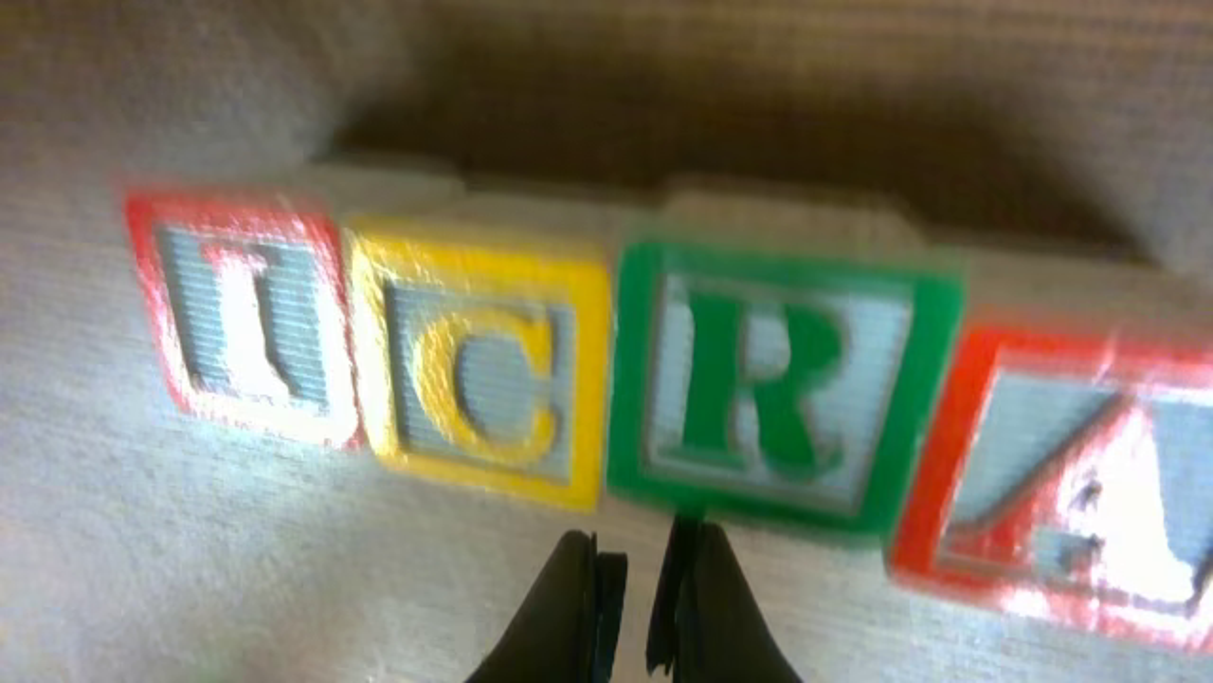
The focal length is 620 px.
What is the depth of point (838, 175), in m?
0.079
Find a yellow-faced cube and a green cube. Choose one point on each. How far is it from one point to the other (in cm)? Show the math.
Yellow-faced cube: at (482, 319), depth ~ 6.6 cm
Green cube: at (781, 351), depth ~ 5.6 cm
Offset across the image ~ 2.9 cm
Depth offset = 6.6 - 5.6 = 1.0 cm
Total distance = sqrt(offset across the image**2 + depth offset**2) = sqrt(2.9**2 + 1.0**2) = 3.1 cm
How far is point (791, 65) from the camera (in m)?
0.076
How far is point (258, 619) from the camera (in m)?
0.150
